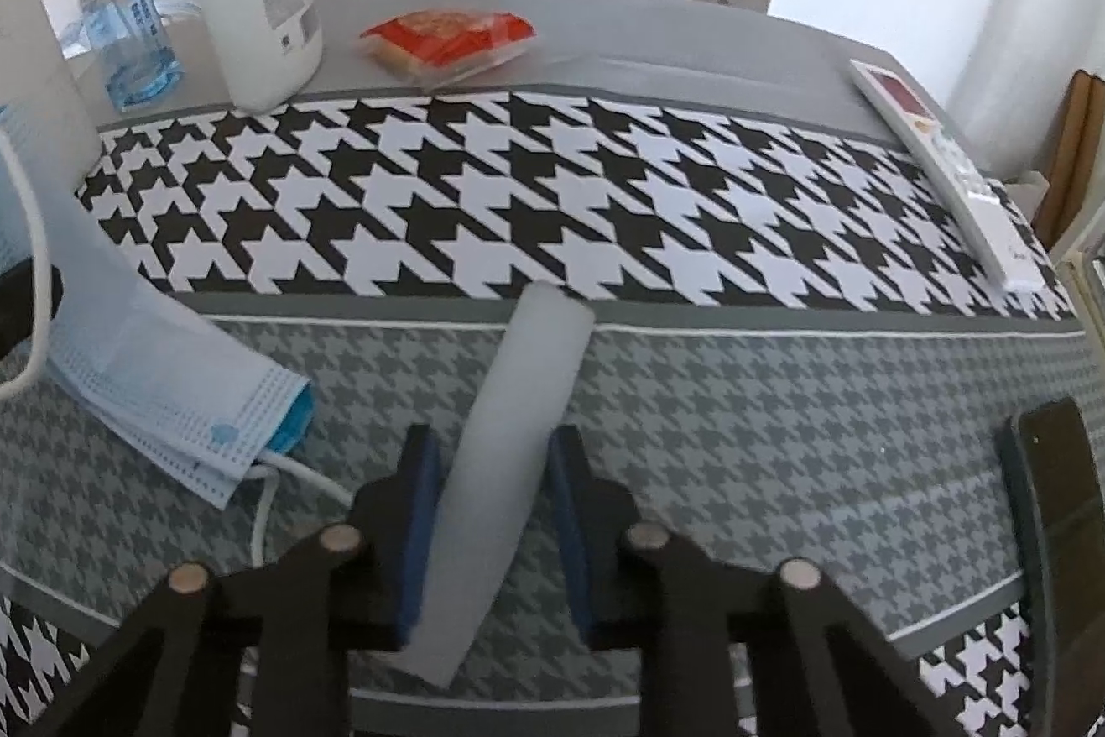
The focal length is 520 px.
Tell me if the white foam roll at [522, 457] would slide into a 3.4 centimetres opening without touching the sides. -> Yes.
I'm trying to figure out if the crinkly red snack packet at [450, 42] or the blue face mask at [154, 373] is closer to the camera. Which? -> blue face mask
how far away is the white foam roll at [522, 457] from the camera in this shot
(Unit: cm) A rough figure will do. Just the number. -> 12
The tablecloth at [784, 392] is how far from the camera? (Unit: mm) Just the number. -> 138
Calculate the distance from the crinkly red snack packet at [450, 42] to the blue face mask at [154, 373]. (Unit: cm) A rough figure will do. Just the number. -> 19
